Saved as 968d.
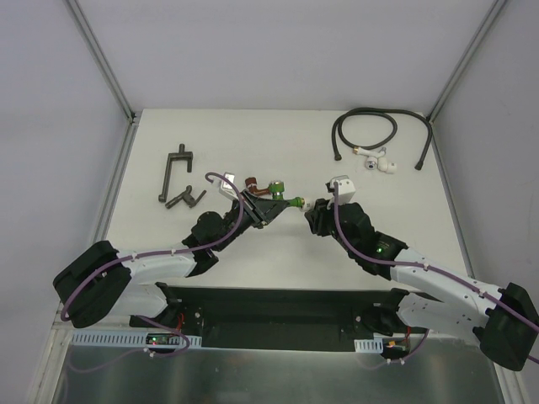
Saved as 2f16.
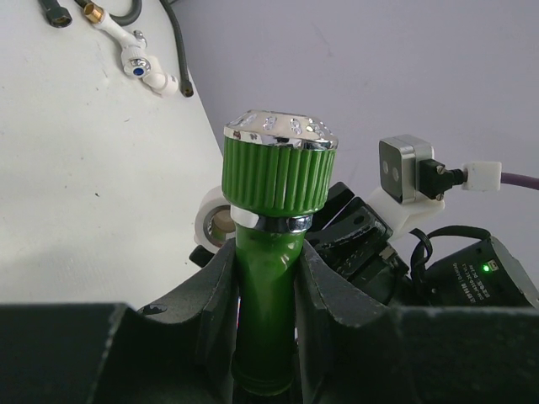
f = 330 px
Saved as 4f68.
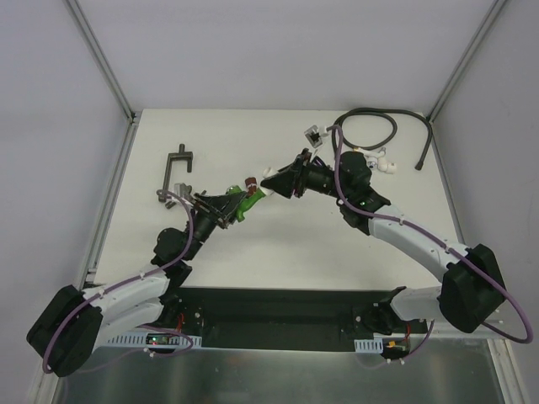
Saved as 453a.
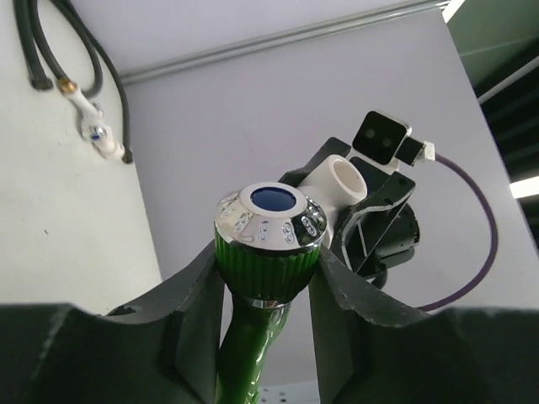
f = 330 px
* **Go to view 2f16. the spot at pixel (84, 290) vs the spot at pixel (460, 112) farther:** the spot at pixel (460, 112)
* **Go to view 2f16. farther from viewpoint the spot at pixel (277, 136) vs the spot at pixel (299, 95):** the spot at pixel (299, 95)
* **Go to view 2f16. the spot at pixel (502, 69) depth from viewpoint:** 0.61 m
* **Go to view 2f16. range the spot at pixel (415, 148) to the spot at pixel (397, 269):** 0.09 m
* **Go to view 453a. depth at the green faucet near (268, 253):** 0.10 m
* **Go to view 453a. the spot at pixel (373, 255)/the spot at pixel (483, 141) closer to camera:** the spot at pixel (373, 255)
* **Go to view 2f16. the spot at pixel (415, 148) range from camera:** 0.22 m
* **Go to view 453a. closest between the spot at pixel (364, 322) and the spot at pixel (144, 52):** the spot at pixel (364, 322)
